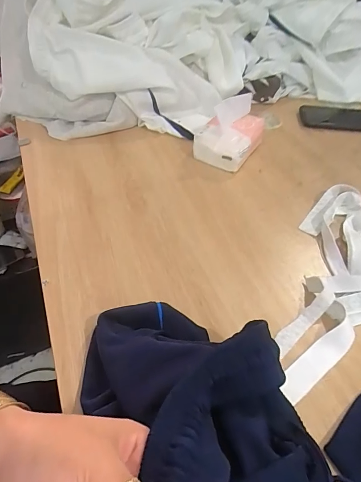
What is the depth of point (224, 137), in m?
0.561
